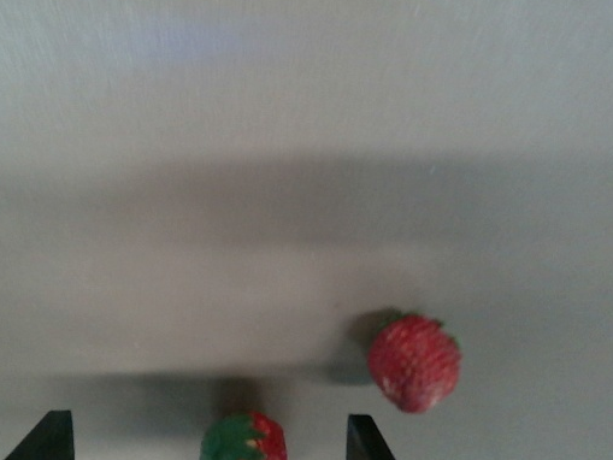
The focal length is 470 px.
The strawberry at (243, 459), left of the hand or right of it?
right

